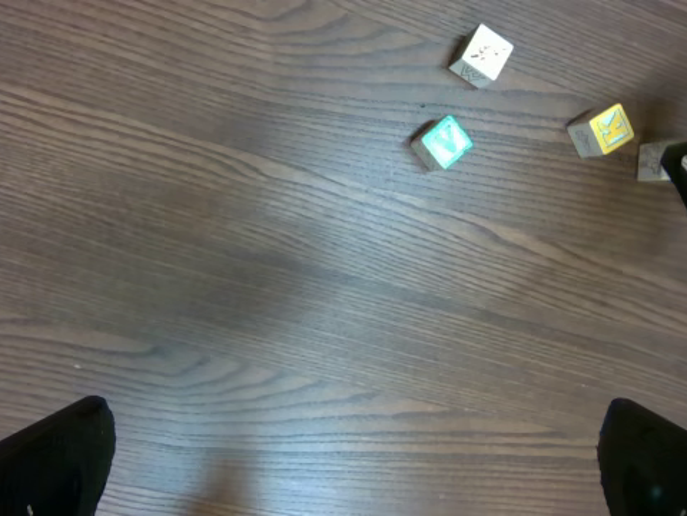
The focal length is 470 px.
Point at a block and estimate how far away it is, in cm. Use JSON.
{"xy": [483, 55], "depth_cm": 33.7}
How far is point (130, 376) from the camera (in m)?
0.36
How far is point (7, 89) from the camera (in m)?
0.32
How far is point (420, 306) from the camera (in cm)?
38.8
